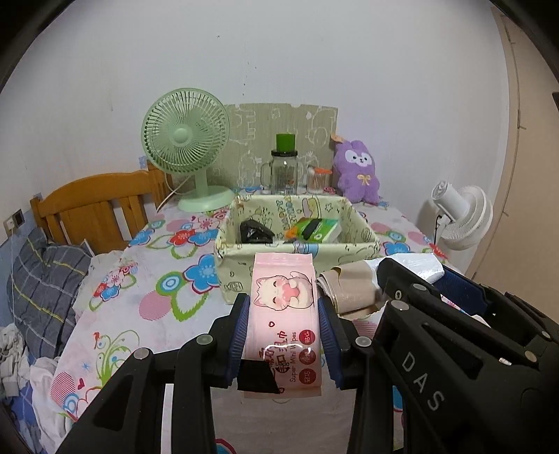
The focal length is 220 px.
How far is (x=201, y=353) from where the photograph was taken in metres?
0.067

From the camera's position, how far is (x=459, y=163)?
702 mm

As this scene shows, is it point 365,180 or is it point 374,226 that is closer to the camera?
point 374,226

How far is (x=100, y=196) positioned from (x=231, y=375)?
36.15 inches

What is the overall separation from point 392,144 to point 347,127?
195 millimetres

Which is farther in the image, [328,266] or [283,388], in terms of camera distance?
[328,266]

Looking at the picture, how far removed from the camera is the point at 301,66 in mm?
504

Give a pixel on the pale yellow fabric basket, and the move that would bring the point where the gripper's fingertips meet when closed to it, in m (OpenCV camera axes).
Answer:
(233, 265), offset (-0.055, -0.010, 0.111)

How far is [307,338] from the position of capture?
0.106 m

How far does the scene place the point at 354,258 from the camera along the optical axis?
244 millimetres

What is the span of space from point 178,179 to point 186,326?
582 mm

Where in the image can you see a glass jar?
(285, 171)

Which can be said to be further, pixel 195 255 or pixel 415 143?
pixel 415 143

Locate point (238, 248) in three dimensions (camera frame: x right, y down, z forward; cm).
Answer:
(-4.6, 0.5, 22.8)

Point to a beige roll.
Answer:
(353,290)

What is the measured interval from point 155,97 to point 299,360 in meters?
0.797

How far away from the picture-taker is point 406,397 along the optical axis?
0.041 m

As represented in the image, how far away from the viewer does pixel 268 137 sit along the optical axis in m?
0.633

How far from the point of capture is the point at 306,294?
124mm

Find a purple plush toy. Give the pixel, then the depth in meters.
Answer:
[356, 171], 0.589 meters

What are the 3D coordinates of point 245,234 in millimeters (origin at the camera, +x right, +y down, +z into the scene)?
(-57, -15, 334)

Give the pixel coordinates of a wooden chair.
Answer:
[91,213]

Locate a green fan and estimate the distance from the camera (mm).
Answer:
(187, 146), 414 mm
